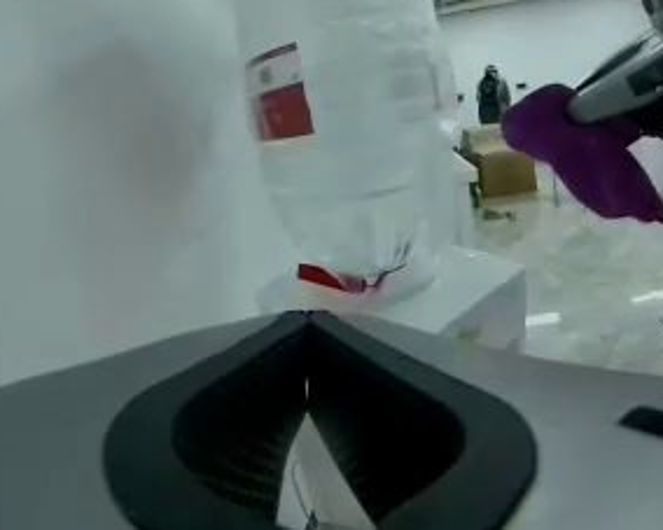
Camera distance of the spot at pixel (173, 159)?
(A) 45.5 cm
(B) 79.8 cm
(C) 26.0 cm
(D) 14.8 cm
A
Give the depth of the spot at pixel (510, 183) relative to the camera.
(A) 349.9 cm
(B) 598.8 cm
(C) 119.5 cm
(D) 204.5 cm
A
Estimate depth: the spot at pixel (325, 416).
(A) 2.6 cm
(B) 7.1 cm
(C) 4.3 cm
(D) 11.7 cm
D
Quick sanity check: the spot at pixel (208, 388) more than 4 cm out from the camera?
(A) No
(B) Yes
B
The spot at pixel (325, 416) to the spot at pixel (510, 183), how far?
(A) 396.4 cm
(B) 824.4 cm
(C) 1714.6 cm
A
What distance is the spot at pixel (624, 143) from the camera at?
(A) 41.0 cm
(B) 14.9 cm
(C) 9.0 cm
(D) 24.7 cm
D
